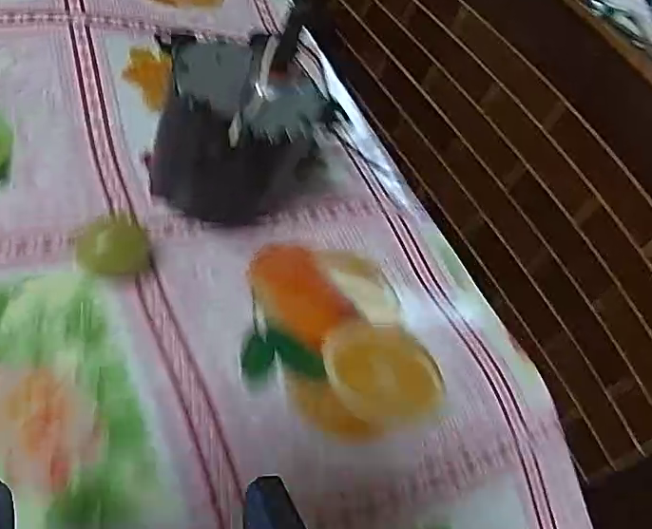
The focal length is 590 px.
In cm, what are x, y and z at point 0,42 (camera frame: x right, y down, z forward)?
(-13.5, -10.5, 21.9)

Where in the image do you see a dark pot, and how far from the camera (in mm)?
(233,136), 195 mm

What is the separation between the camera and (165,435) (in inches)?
6.51

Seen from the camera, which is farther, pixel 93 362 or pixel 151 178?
pixel 151 178

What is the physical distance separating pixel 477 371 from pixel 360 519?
0.280 ft

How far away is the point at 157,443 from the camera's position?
0.163m

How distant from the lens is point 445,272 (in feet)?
0.887

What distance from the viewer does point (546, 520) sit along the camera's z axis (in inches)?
8.21

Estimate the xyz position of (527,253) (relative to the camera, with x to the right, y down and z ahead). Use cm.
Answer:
(28.0, -2.2, 77.0)

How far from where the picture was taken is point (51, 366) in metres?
0.164

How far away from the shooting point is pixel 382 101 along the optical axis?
0.941m

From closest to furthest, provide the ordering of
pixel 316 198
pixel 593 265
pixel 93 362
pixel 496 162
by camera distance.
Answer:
pixel 93 362, pixel 316 198, pixel 593 265, pixel 496 162

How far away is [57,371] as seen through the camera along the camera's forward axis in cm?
16.3

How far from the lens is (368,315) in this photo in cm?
22.9

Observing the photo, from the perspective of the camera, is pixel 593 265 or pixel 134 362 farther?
pixel 593 265

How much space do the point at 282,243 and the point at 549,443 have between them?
14.0 centimetres

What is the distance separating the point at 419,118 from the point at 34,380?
801mm

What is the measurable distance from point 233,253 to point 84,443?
0.096 m
